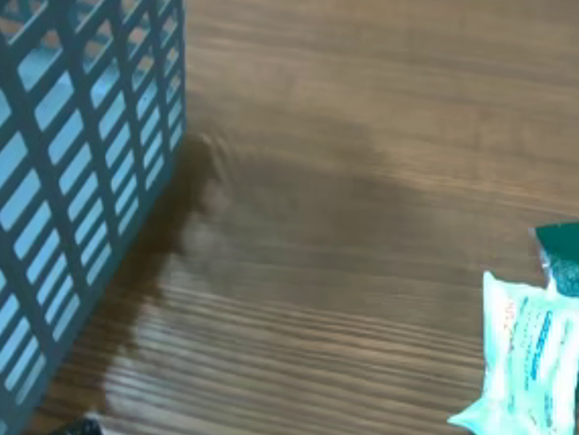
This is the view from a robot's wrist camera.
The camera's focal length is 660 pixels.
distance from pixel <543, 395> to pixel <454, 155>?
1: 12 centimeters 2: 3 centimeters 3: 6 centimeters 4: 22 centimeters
4
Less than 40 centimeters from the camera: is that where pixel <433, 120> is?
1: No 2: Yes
1
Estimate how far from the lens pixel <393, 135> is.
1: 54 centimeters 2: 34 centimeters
1
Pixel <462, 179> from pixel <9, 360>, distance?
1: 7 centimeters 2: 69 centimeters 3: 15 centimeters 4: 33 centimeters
4
